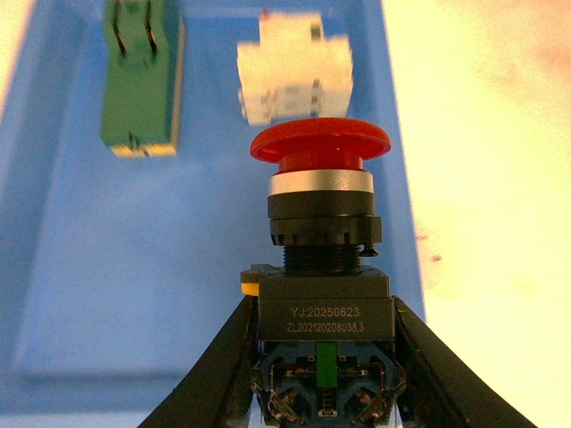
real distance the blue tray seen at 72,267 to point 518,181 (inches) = 12.3
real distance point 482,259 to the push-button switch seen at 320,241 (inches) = 7.8
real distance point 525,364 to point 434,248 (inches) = 3.4
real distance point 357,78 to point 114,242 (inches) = 8.1
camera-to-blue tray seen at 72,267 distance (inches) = 9.0
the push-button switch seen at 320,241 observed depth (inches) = 3.2
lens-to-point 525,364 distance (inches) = 8.4
